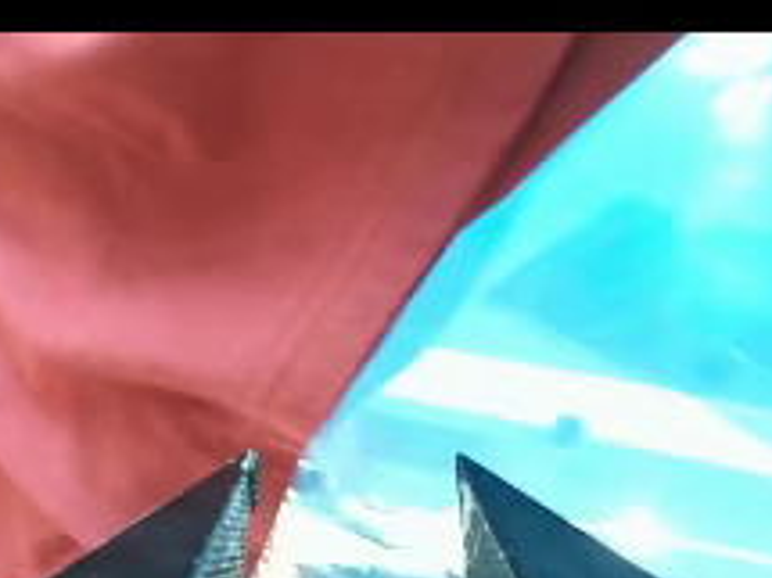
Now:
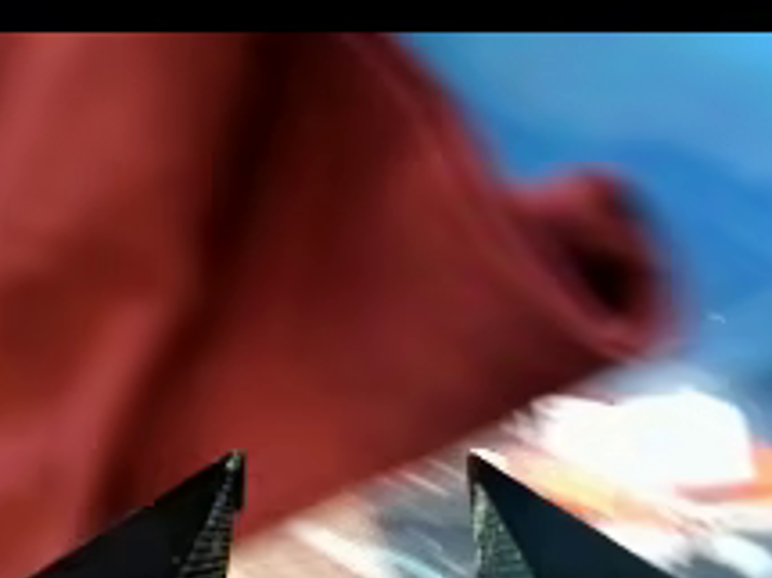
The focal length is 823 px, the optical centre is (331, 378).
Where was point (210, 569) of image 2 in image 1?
on the gripper
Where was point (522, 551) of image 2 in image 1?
on the gripper
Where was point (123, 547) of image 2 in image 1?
on the gripper
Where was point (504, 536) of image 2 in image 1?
on the gripper
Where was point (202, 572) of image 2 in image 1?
on the gripper
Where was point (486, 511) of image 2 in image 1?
on the gripper
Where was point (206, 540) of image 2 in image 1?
on the gripper
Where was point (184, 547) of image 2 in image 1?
on the gripper
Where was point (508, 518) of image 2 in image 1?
on the gripper
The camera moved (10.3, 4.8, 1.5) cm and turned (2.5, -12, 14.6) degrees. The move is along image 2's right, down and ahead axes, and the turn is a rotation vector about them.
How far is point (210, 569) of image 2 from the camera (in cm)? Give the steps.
Match in image 1: it moves with the camera, so can't triangulate
Depth ≈ 14.1 cm
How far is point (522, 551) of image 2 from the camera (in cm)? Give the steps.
Match in image 1: it moves with the camera, so can't triangulate
Depth ≈ 12.6 cm
